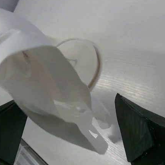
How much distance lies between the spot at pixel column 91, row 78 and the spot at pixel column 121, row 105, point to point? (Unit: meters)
0.226 meters.
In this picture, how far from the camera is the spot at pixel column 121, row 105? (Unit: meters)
0.128 meters.
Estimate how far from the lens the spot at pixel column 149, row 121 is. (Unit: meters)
0.084 meters.
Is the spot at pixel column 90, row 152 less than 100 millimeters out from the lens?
Nope.
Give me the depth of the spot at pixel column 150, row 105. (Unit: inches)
10.8 inches.
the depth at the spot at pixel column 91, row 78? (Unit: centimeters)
35.2 centimeters.
